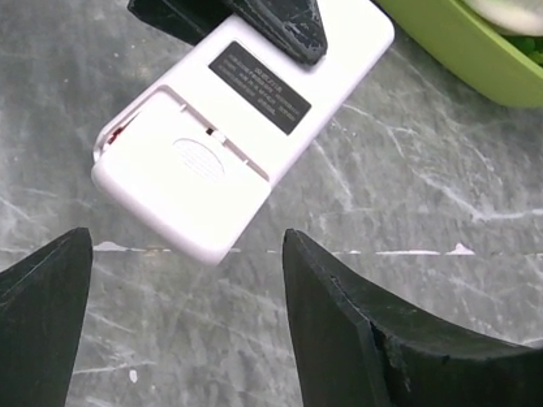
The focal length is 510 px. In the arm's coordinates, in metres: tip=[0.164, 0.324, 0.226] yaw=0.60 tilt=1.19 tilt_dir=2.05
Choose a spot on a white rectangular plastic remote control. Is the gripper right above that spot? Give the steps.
White rectangular plastic remote control: at (197, 154)
Where the gripper would land: (179, 247)
Error right in the picture ≈ 0.006 m
Error up in the picture ≈ 0.031 m
Picture right, in the arm's axes = (cos(yaw), sin(yaw)) = (cos(0.60), sin(0.60)) = (0.825, 0.565)
Picture up, in the arm's axes = (-sin(yaw), cos(yaw)) = (-0.565, 0.825)
Move = error right × picture right + error up × picture up = 0.006 × (0.825, 0.565) + 0.031 × (-0.565, 0.825) = (-0.013, 0.029) m
Goal = tip + move = (0.164, 0.324) + (-0.013, 0.029) = (0.151, 0.353) m
Length of the move = √((-0.013)² + 0.029²) = 0.032 m
Lined up (within 0.02 m)? 0.032 ≥ 0.02, so no
